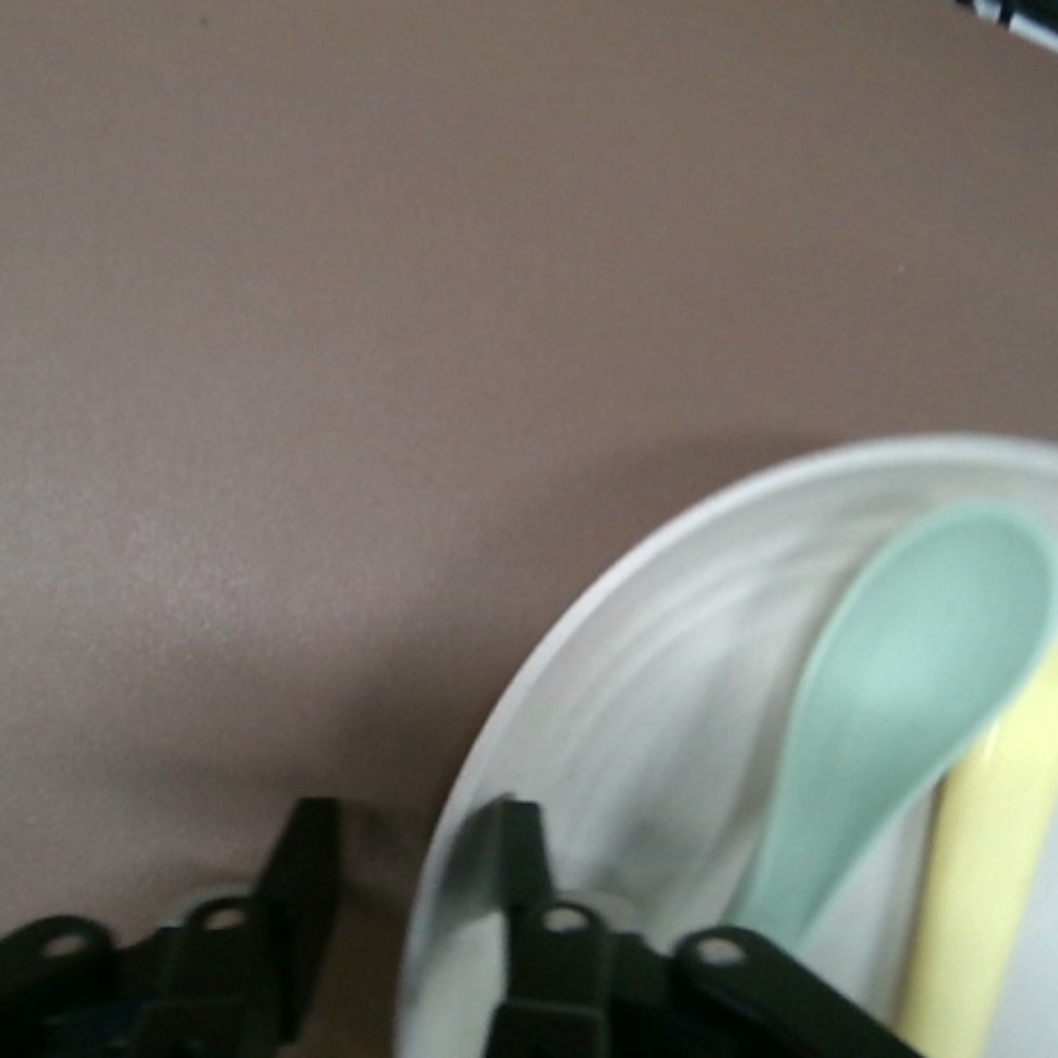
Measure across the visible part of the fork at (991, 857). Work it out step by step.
Physical size ≈ 1.9 cm
Edges: (930, 840), (1036, 871)
Size in pixels = √((1036 − 930)² + (871 − 840)²) = 110 px
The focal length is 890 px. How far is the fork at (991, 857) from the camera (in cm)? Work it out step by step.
Depth = focal length × physical size ÷ size in pixels = 890 × 1.9 ÷ 110 = 15.4 cm
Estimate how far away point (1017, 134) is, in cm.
20.4
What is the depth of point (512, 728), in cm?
15.4
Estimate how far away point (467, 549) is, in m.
0.173
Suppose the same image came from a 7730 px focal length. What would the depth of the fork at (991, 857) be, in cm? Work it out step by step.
Depth = focal length × physical size ÷ size in pixels = 7730 × 1.9 ÷ 110 = 133.5 cm
